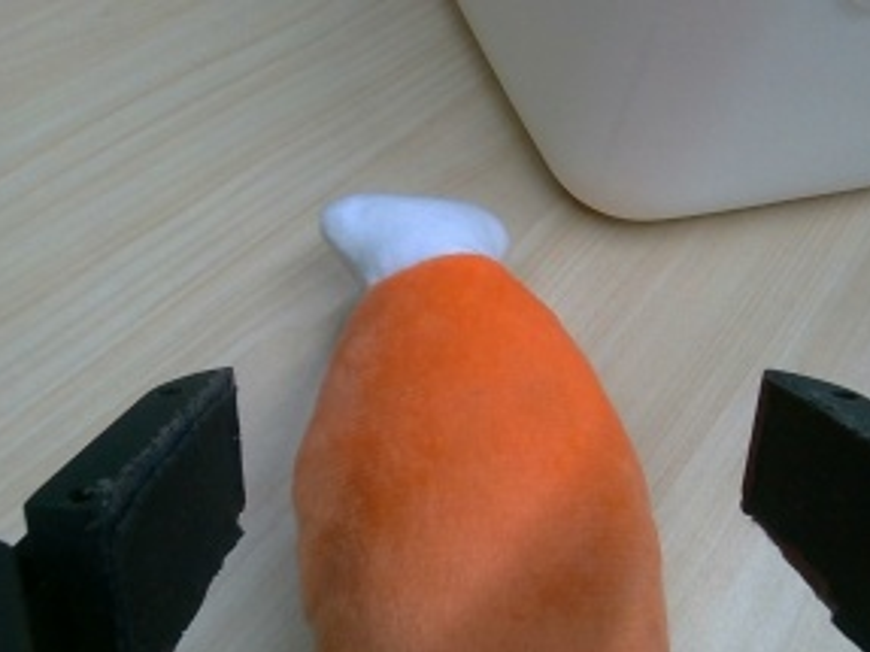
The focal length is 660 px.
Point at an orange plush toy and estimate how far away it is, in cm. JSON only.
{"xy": [477, 486], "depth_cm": 11.9}
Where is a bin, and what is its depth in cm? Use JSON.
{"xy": [765, 92], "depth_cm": 17.2}
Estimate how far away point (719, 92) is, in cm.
16.9
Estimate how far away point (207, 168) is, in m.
0.220
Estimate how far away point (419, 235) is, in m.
0.165
